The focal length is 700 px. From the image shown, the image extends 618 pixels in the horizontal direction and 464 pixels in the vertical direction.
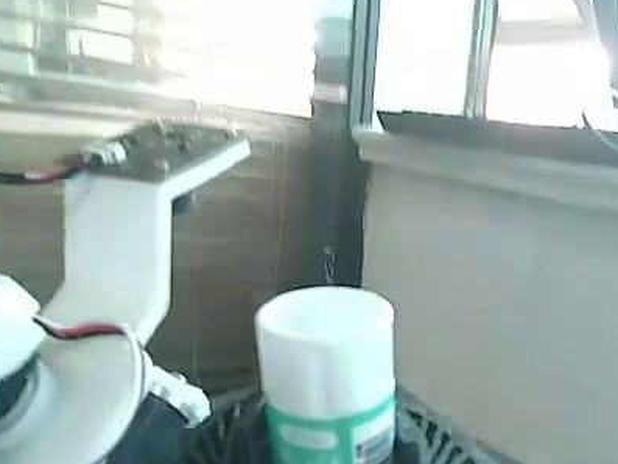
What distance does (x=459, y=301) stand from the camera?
2.374 feet

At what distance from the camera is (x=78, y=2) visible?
0.66m

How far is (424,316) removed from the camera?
2.530 ft

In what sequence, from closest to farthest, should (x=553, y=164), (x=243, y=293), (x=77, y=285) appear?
(x=77, y=285) < (x=553, y=164) < (x=243, y=293)

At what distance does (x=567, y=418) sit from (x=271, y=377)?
0.56 metres

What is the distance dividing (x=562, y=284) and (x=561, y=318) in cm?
3.1

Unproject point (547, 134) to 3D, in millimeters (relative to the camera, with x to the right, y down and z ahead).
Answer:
(210, -86, 610)

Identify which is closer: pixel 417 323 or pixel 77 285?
pixel 77 285

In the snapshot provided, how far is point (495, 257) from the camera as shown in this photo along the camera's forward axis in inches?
26.85

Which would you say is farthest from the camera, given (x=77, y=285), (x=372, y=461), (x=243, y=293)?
(x=243, y=293)

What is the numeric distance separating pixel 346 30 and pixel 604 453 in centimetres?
52.0

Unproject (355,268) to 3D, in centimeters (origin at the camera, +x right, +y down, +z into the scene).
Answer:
(5.8, 4.5, 87.1)

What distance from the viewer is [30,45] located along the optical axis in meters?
0.65

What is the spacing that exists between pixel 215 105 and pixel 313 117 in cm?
11.8

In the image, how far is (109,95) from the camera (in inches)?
27.03

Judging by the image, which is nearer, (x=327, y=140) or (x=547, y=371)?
(x=547, y=371)

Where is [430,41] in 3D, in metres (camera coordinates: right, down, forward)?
(0.143, -0.224, 0.835)

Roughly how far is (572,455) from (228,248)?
41.2cm

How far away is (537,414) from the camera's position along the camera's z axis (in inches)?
24.78

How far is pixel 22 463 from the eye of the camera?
0.17 m

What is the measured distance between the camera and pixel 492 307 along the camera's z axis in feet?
2.25

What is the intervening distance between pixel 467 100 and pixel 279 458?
0.80m

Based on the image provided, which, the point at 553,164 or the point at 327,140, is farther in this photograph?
the point at 327,140
